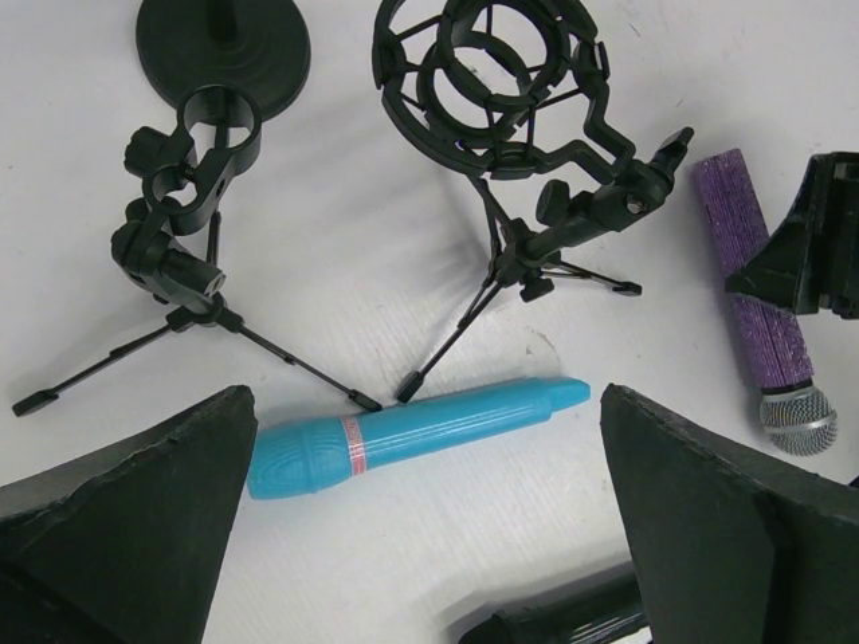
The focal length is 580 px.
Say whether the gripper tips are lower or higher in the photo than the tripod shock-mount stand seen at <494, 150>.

lower

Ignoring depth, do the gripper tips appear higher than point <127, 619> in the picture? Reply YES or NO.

YES

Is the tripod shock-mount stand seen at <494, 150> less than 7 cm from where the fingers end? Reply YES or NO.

NO

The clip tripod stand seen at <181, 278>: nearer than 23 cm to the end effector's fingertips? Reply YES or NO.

YES

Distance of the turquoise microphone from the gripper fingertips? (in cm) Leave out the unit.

21.7

